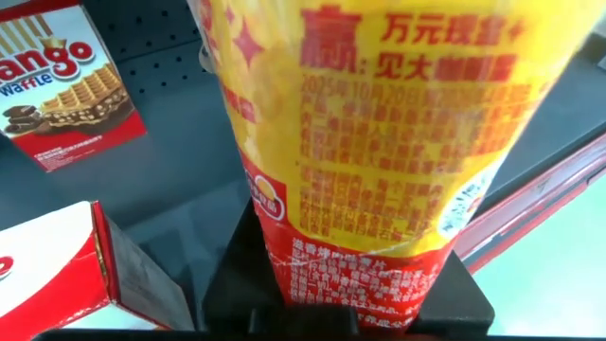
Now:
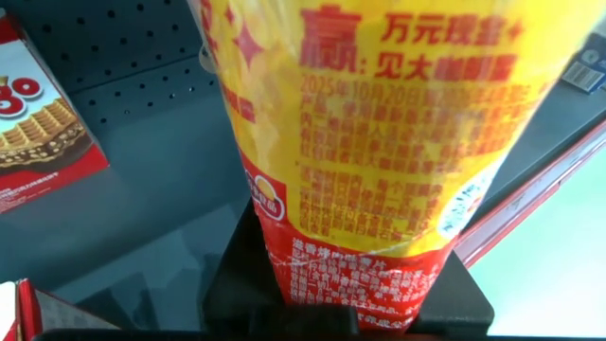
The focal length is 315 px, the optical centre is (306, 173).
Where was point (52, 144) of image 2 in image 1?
[99, 107]
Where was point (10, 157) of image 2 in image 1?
[63, 117]
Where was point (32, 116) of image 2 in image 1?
[84, 80]
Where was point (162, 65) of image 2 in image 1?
[198, 39]
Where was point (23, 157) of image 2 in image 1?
[73, 118]
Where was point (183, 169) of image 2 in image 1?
[214, 139]
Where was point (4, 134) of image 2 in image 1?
[59, 95]
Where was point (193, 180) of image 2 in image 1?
[224, 150]
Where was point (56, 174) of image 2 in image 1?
[100, 137]
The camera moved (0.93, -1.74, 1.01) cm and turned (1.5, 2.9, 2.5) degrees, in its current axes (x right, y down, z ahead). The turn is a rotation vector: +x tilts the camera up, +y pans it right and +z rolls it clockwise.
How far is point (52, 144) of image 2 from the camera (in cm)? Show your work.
Match in image 1: (99, 107)
Lens distortion: small
Without the rotation = (99, 107) rotated by (-1.5, -2.9, -2.5) degrees = (74, 123)
Disparity in x = 74 - 52 = 22 px
Pixels from centre = 74 - 306 = -232 px
Depth = (focal length * move right - pixels from centre * move ahead) / disparity = (315 * 0.93 - (-232) * 1.01) / 22 = (292.95 - (-234.32)) / 22 = 527.27 / 22 = 24.0 cm
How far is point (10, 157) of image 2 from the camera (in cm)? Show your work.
Match in image 1: (63, 117)
Lens distortion: small
Without the rotation = (63, 117) rotated by (-1.5, -2.9, -2.5) degrees = (35, 135)
Disparity in x = 35 - 10 = 25 px
Pixels from centre = 35 - 306 = -271 px
Depth = (focal length * move right - pixels from centre * move ahead) / disparity = (315 * 0.93 - (-271) * 1.01) / 25 = (292.95 - (-273.71)) / 25 = 566.66 / 25 = 22.7 cm
